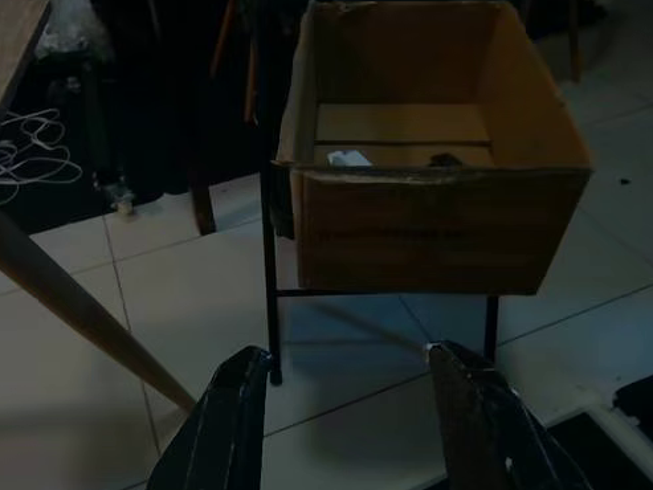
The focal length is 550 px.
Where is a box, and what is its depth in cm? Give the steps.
Location: (432, 211)
Opposite edges: (278, 149), (586, 149)
Apparent size = 586 - 278 = 308 px
Real size ≈ 31.2 cm
Depth = focal length · real size / apparent size = 550 · 31.2 / 308 = 55.7 cm
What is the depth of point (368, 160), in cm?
81.6
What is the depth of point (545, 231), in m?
0.548
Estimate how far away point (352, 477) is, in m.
0.861
